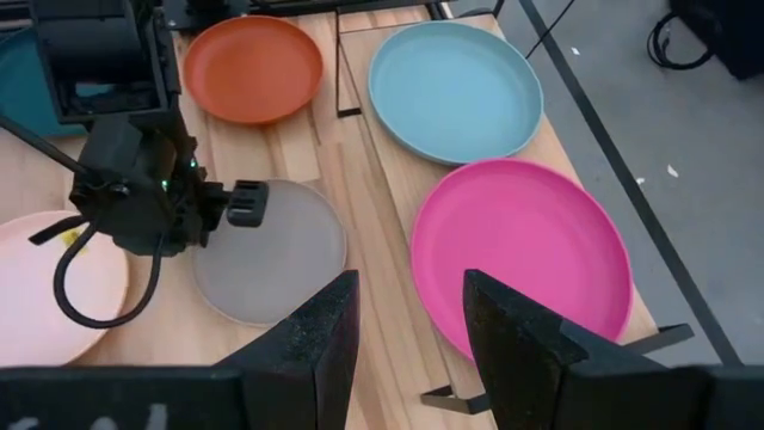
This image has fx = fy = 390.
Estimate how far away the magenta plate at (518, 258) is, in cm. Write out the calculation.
Real size: about 19.1 cm
Opposite edges: (412, 273), (620, 239)
Size in the image = sqrt((620 - 412)^2 + (273 - 239)^2) = 211 px
Distance from the camera = focal length * real size / size in the image = 390 * 19.1 / 211 = 35.3 cm
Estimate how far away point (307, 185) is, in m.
0.530
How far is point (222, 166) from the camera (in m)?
0.527
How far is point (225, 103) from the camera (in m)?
0.555
